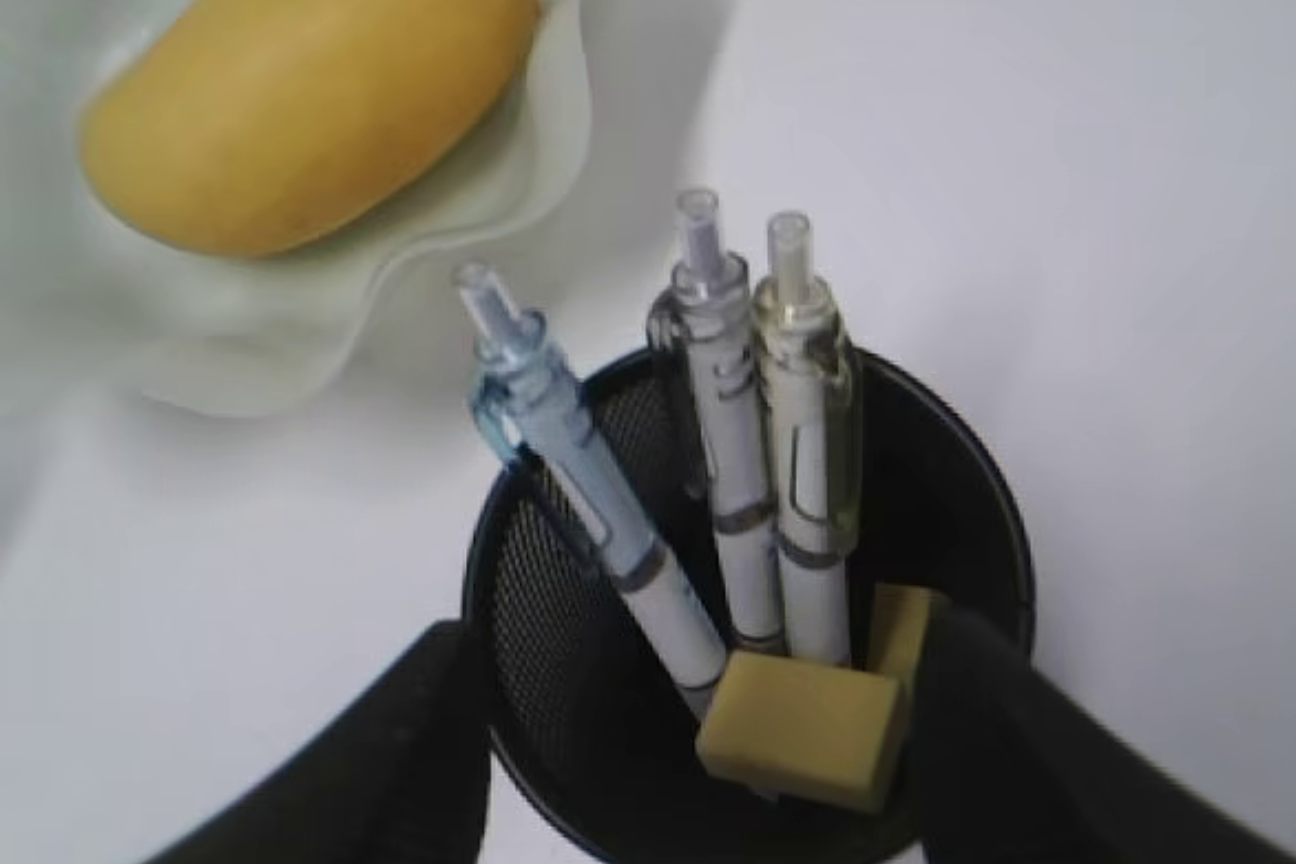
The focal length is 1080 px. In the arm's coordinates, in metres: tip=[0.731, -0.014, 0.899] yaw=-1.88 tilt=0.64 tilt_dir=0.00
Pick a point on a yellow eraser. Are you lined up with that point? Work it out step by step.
Yellow eraser: pixel (792, 728)
Spot straight below the gripper: (767, 690)
Offset right in the image ≈ 0.004 m
Offset up in the image ≈ -0.005 m
Image right, in the arm's axes = (cos(yaw), sin(yaw)) = (cos(-1.88), sin(-1.88)) = (-0.304, -0.953)
Image up, in the arm's axes = (-sin(yaw), cos(yaw)) = (0.953, -0.304)
Move = offset right · image right + offset up · image up = 0.004 · (-0.304, -0.953) + (-0.005) · (0.953, -0.304) = (-0.006, -0.002) m
New position = tip + move = (0.731, -0.014) + (-0.006, -0.002) = (0.725, -0.016) m
Distance to move = √((-0.006)² + (-0.002)²) = 0.006 m
Lined up (within 0.02 m)? 0.006 < 0.02, so yes
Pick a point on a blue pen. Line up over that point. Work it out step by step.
Blue pen: pixel (527, 390)
Spot straight below the gripper: (767, 690)
Offset right in the image ≈ -0.025 m
Offset up in the image ≈ 0.040 m
Image right, in the arm's axes = (cos(yaw), sin(yaw)) = (cos(-1.88), sin(-1.88)) = (-0.304, -0.953)
Image up, in the arm's axes = (-sin(yaw), cos(yaw)) = (0.953, -0.304)
Move = offset right · image right + offset up · image up = -0.025 · (-0.304, -0.953) + 0.040 · (0.953, -0.304) = (0.046, 0.012) m
New position = tip + move = (0.731, -0.014) + (0.046, 0.012) = (0.777, -0.002) m
Distance to move = √(0.046² + 0.012²) = 0.048 m
Lined up before the move (within 0.02 m)? 0.048 ≥ 0.02, so no
